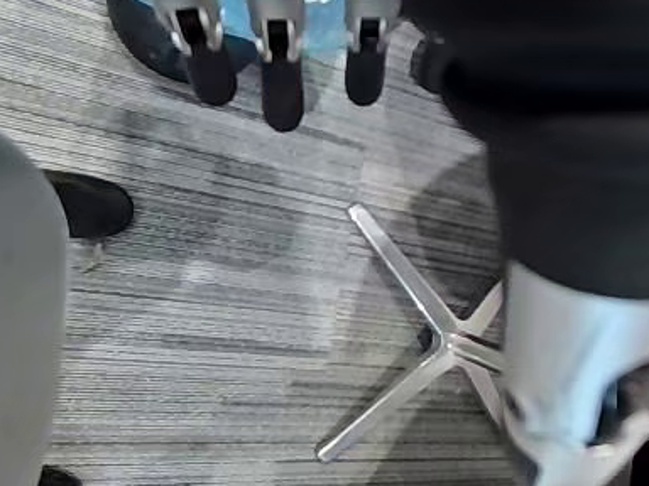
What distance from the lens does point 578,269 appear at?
60mm

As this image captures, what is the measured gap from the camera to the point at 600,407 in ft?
0.227

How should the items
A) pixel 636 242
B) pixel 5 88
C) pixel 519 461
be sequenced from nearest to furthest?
1. pixel 636 242
2. pixel 519 461
3. pixel 5 88

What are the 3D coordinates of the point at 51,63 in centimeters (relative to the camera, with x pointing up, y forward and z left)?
(18.3, 51.3, 27.6)

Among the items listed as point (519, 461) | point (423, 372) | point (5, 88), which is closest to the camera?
point (519, 461)

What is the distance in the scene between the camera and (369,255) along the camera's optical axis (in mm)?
678

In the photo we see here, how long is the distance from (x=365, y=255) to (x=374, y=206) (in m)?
0.066

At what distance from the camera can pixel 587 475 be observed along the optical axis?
0.256 feet

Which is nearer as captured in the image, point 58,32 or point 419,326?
point 58,32

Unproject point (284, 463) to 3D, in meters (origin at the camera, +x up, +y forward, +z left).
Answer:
(-0.272, 0.657, 0.048)

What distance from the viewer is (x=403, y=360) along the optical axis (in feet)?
2.328

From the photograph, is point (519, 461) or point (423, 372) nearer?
point (519, 461)

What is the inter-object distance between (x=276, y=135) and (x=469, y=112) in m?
0.574

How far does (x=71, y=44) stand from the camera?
1.701 ft

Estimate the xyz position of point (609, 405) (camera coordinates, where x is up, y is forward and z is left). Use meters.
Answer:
(-0.022, 0.069, -0.038)

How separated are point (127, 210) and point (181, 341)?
16.2cm

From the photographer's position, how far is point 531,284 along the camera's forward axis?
66 millimetres

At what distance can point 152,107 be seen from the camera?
0.557 meters

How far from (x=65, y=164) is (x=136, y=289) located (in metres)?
0.151

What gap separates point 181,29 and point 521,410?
128 mm

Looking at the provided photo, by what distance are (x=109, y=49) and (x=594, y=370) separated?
580 mm

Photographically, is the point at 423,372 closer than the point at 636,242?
No

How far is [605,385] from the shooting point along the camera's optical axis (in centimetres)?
6.7
